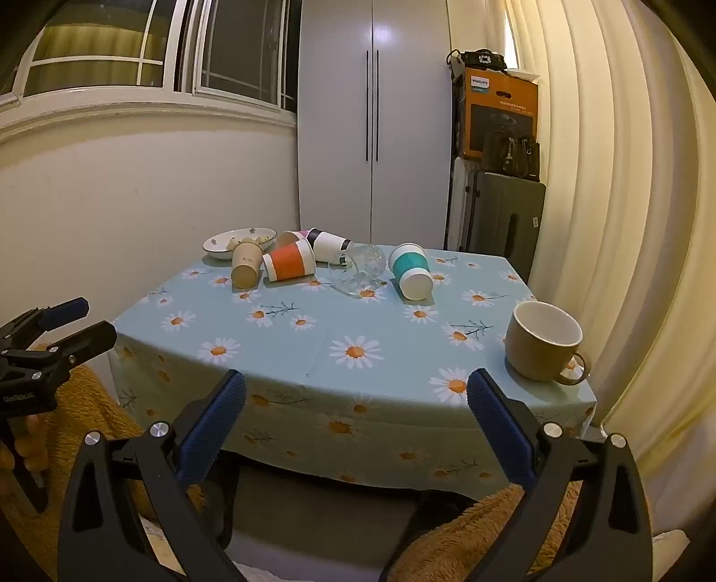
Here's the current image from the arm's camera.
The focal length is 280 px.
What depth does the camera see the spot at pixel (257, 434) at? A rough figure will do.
The depth is 37 cm.
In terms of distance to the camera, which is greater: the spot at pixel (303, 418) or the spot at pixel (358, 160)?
The spot at pixel (358, 160) is more distant.
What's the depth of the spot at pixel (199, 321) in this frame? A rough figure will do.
It's about 40 cm away.
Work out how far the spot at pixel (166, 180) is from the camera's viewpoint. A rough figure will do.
72 cm from the camera.
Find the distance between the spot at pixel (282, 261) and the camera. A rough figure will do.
It's roughly 50 cm from the lens.
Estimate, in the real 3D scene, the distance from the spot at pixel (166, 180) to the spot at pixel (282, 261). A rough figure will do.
Close to 66 cm.
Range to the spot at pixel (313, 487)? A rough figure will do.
Roughly 54 cm from the viewpoint.
